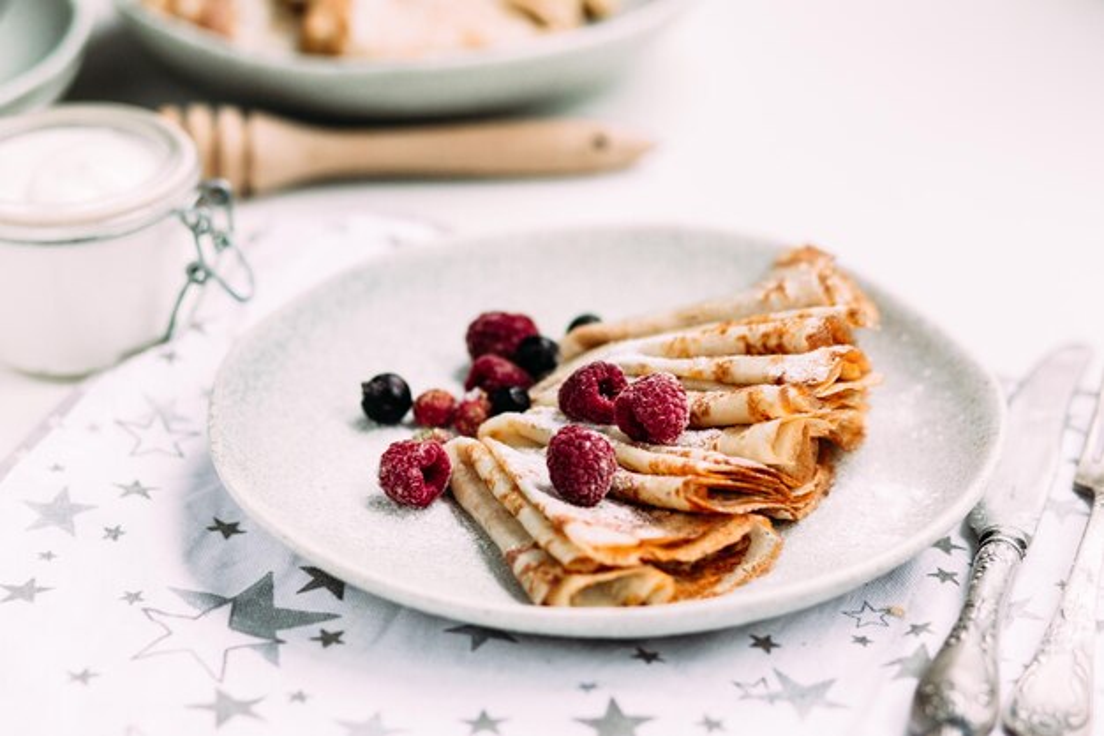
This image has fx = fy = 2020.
Q: Which is at a greater distance from the camera, the surface at <378, 528> or the wooden honey dipper at <394, 150>? Use a full sentence.
A: Seen from the camera, of the surface at <378, 528> and the wooden honey dipper at <394, 150> the further one is the wooden honey dipper at <394, 150>.
Q: Could you estimate how far the raspberry at <581, 465> is from the camera, in cm? Use a full sentence.
A: Judging by eye, the raspberry at <581, 465> is 57.4 centimetres from the camera.
Q: the depth at the folded crepe at <695, 465>, in cm? Use a full sentence.
A: Judging by eye, the folded crepe at <695, 465> is 58.3 centimetres from the camera.
